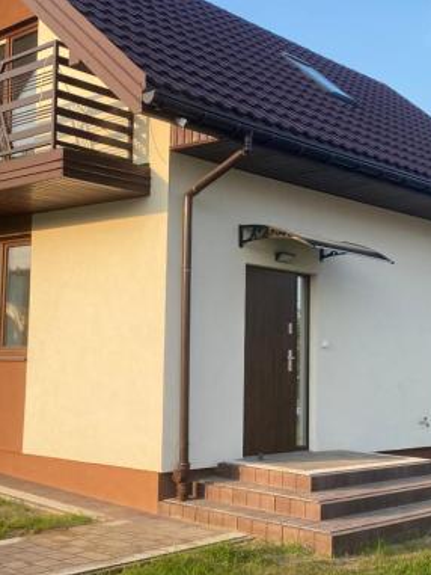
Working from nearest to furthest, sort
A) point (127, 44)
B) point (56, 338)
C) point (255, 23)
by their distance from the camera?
point (127, 44) → point (56, 338) → point (255, 23)

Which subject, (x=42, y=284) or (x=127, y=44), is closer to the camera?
(x=127, y=44)

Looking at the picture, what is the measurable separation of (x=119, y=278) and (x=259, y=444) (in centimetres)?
240

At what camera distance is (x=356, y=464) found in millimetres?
8605

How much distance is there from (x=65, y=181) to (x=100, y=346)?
184 centimetres

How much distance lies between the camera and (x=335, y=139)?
8.97 meters

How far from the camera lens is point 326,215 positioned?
10.1 m

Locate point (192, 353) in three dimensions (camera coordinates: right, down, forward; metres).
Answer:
(-0.24, 0.67, 8.21)

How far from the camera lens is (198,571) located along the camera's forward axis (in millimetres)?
5728

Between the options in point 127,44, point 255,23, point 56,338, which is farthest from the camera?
point 255,23

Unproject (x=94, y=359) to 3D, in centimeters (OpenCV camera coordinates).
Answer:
(-131, 78, 873)

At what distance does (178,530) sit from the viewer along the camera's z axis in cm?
713

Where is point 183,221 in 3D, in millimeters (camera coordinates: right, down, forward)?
(-327, -667, 8177)

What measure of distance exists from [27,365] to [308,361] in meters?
3.33

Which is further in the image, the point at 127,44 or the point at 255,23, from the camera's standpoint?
the point at 255,23

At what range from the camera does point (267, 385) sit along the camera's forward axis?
912 cm

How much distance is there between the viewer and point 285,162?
346 inches

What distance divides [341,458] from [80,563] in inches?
158

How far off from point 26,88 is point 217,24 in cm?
308

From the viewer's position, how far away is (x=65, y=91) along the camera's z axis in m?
8.30

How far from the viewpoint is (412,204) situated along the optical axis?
11013mm

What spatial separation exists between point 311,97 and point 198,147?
10.0 ft

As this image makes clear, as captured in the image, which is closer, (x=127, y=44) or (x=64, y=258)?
(x=127, y=44)
